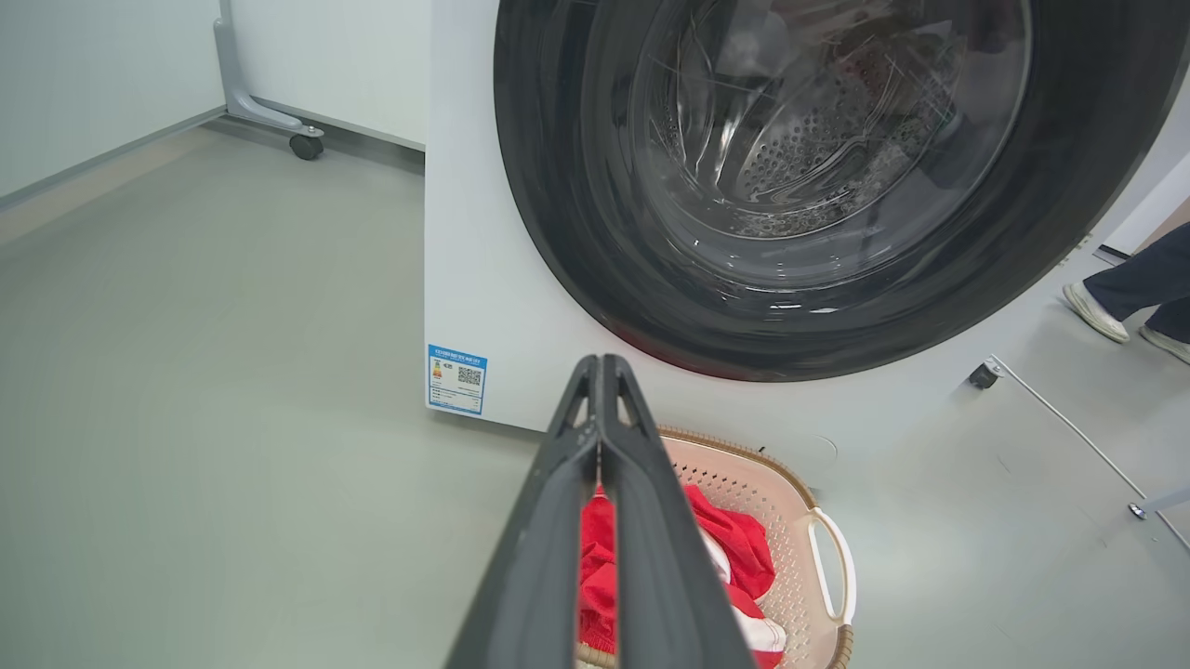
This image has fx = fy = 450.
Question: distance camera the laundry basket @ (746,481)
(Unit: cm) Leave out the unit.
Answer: 52.6

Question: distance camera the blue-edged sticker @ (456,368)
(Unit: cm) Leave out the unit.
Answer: 56.5

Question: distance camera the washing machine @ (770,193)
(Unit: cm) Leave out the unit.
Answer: 41.8

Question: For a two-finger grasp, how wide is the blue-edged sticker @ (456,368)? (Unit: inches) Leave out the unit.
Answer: 2.9

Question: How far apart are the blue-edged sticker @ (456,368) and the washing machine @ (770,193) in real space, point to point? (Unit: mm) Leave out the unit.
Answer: 403

